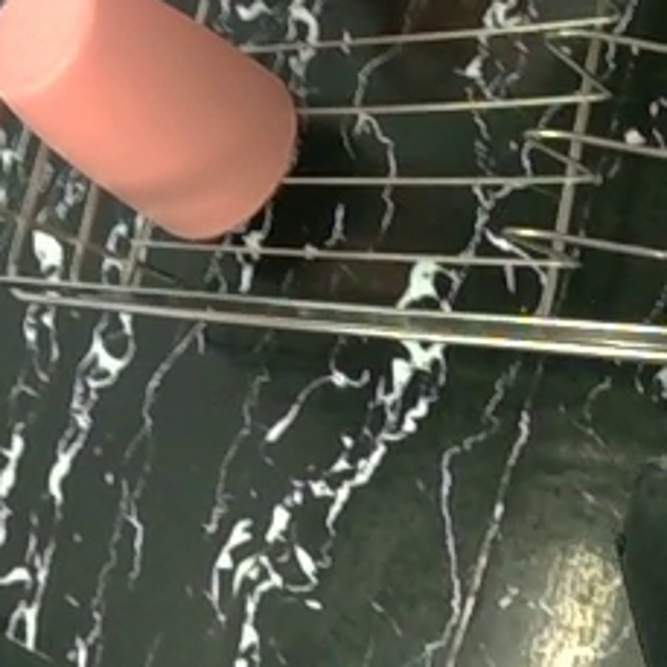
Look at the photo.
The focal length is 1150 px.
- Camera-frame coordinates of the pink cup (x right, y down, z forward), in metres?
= -0.057, -0.085, 0.396
